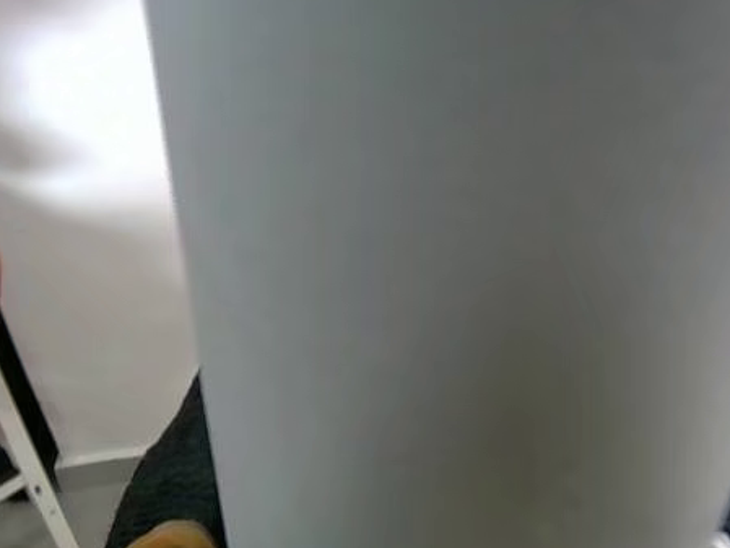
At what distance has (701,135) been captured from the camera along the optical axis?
0.046 metres

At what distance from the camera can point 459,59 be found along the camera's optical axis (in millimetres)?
44

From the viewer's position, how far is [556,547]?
0.061 meters

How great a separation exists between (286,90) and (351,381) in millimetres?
23

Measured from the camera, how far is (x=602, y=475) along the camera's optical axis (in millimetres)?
57

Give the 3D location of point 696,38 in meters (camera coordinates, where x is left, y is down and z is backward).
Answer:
(-0.021, -0.015, -0.044)

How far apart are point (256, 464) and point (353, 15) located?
0.040 m

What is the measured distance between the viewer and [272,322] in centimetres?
5.4

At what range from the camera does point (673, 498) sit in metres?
0.061

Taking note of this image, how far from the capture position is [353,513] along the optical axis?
59mm

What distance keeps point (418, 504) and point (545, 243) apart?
0.026 metres

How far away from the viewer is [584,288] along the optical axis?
0.049m

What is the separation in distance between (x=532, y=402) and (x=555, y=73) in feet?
0.083

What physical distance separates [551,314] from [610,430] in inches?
0.51

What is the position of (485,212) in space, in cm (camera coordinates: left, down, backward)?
(-0.8, -0.4, -4.7)

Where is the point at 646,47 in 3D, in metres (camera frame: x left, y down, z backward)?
(-0.018, -0.014, -0.043)

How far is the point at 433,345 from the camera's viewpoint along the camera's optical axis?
5.1 cm
